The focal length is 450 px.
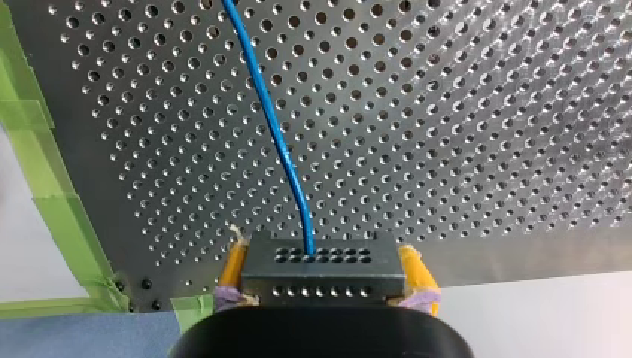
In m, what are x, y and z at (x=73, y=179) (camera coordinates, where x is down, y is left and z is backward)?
(-0.010, 0.216, -0.400)

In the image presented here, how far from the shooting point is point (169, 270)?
1.497ft

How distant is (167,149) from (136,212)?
0.257ft

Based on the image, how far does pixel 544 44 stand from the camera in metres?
0.337

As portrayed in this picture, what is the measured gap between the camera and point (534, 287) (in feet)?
1.528

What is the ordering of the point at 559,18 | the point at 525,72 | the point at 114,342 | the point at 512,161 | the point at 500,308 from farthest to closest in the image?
1. the point at 114,342
2. the point at 500,308
3. the point at 512,161
4. the point at 525,72
5. the point at 559,18

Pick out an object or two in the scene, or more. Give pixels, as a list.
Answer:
- dark multi-hole connector [321,273]
- blue cable [272,127]

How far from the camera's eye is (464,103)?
0.359 metres

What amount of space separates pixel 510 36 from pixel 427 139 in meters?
0.097

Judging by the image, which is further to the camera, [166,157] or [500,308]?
[500,308]

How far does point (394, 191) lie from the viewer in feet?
1.324

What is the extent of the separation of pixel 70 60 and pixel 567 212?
1.443ft

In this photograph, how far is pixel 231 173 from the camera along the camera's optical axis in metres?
0.395

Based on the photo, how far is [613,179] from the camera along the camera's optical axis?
39.5 cm

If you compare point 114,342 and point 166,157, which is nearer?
point 166,157

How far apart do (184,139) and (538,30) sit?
0.287 meters

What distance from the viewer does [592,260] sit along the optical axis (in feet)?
1.459

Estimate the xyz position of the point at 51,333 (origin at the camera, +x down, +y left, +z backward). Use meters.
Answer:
(0.184, 0.346, -0.585)
